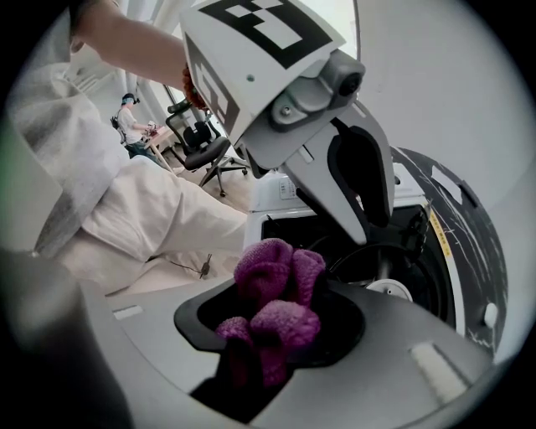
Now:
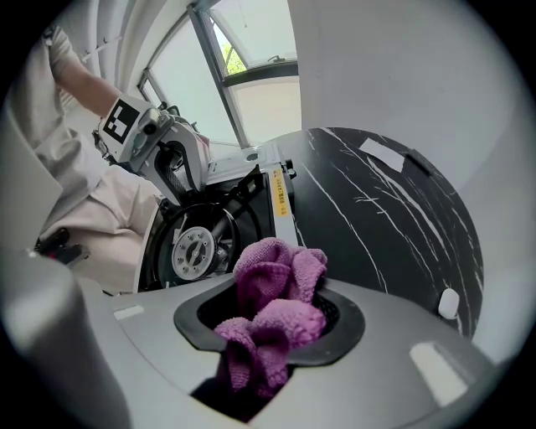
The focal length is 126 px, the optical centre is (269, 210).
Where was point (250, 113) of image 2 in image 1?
hidden
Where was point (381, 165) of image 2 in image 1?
[449, 196]
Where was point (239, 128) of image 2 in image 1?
hidden
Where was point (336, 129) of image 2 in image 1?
[406, 151]
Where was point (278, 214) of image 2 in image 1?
[446, 255]
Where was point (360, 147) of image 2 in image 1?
[432, 176]
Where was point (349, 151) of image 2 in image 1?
[426, 178]
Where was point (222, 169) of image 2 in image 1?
hidden
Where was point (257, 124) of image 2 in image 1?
hidden
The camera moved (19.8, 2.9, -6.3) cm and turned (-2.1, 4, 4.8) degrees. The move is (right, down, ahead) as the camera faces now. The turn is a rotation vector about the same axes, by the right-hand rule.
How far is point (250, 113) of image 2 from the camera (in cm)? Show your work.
Same point in image 1: hidden, so can't triangulate
Depth by eye ≈ 112.1 cm
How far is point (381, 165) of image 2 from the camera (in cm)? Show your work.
Same point in image 1: (449, 196)
Lens distortion: too large to triangulate
Depth by eye ≈ 25.2 cm
